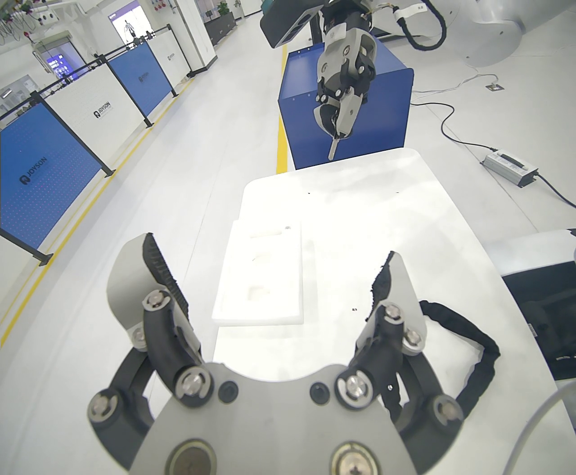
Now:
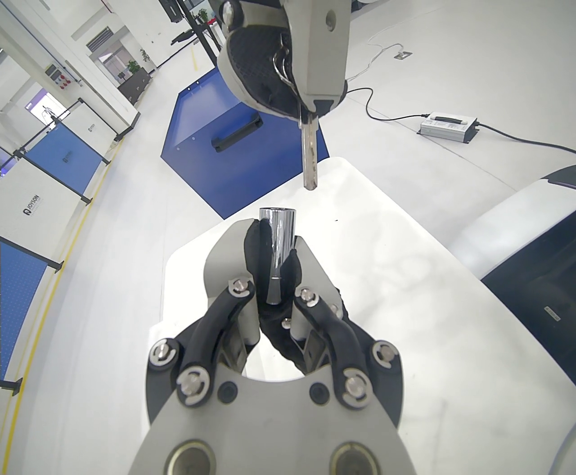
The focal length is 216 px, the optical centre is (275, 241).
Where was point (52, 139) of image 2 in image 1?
[134, 55]
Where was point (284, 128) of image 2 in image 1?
[379, 112]
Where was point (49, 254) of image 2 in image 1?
[105, 159]
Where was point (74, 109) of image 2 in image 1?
[160, 34]
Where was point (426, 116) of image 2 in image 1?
[494, 150]
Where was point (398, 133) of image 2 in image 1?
[463, 156]
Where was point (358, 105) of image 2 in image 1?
[435, 118]
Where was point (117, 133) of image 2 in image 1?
[191, 69]
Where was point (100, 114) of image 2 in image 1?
[181, 46]
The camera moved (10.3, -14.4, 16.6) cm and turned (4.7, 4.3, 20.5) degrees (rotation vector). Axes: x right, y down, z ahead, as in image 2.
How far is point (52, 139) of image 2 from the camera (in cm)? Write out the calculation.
In image 1: (134, 55)
Lens distortion: too large to triangulate
Depth by eye: about 341.8 cm
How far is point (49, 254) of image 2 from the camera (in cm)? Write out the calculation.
In image 1: (105, 159)
Lens distortion: too large to triangulate
Depth by eye: about 272.0 cm
